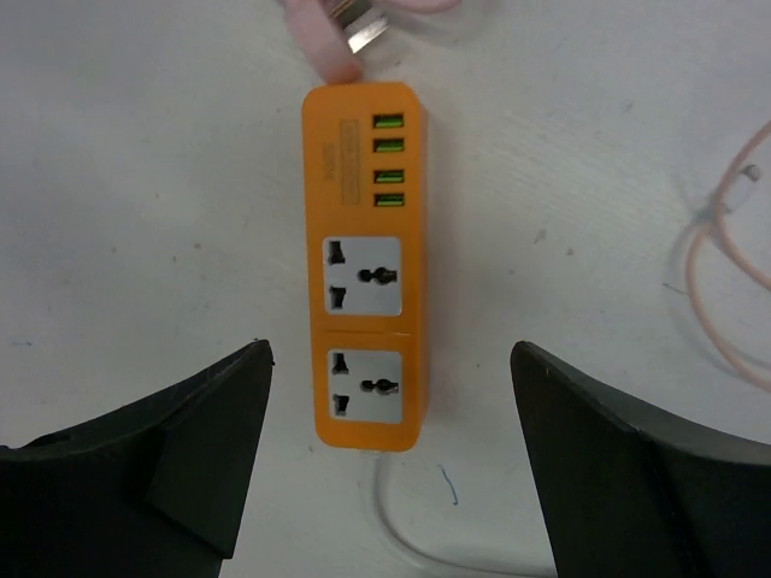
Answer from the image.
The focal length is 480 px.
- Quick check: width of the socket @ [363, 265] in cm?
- Edge to edge, the socket @ [363, 265] spans 3.3 cm.
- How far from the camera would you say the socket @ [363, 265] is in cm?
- The distance between the camera and the socket @ [363, 265] comes out to 20.1 cm.
